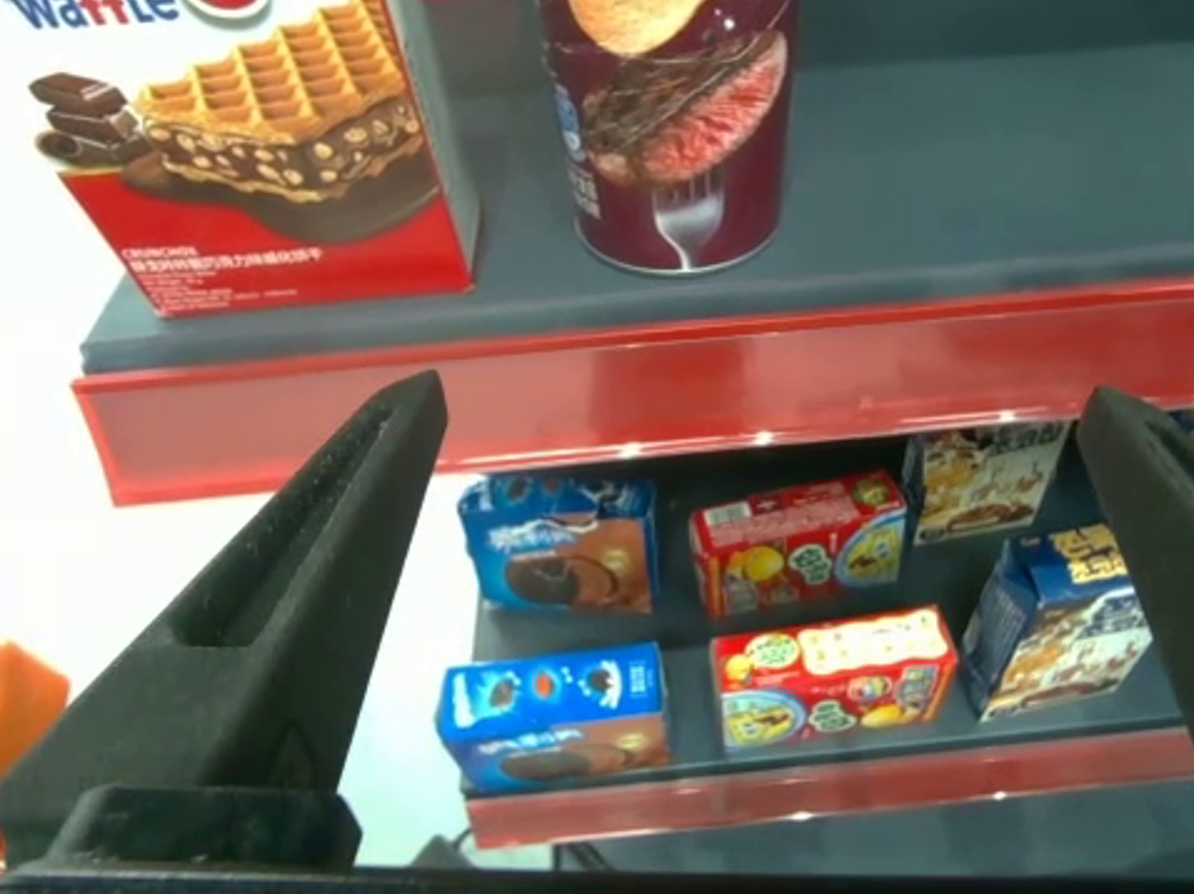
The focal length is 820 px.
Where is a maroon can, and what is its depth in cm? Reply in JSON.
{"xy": [665, 61], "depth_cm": 19.4}
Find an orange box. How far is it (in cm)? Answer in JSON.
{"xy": [823, 680], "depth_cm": 46.8}
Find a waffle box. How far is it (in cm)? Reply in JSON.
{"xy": [238, 121], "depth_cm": 19.3}
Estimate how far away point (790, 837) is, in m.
0.537
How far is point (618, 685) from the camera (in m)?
0.463
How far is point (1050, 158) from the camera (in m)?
0.268
